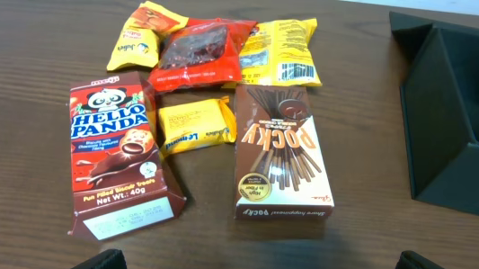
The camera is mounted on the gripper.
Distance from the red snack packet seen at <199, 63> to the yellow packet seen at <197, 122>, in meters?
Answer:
0.081m
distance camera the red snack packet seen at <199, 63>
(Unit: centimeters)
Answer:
30.8cm
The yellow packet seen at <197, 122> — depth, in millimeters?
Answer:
266mm
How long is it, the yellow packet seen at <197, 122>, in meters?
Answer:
0.066m
